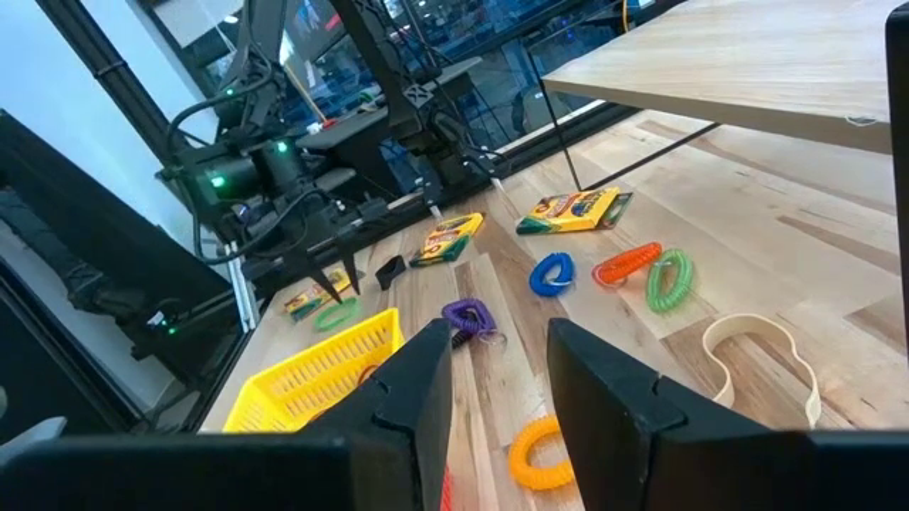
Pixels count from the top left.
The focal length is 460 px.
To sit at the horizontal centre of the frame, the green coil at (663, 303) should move left.
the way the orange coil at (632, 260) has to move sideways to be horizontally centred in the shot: left.
